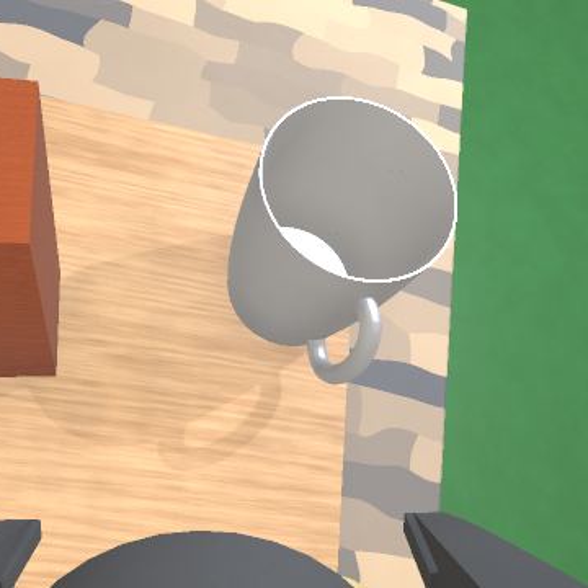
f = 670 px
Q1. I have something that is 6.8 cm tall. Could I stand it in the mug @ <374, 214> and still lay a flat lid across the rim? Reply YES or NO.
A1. YES

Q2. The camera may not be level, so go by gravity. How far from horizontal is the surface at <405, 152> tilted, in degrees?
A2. 90°

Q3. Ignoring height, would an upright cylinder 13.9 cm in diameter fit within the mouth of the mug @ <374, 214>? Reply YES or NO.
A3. NO

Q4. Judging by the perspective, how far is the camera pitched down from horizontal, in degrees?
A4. 63°

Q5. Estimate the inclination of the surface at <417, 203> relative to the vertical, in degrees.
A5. 1°

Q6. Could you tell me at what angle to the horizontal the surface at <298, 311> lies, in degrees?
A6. 87°

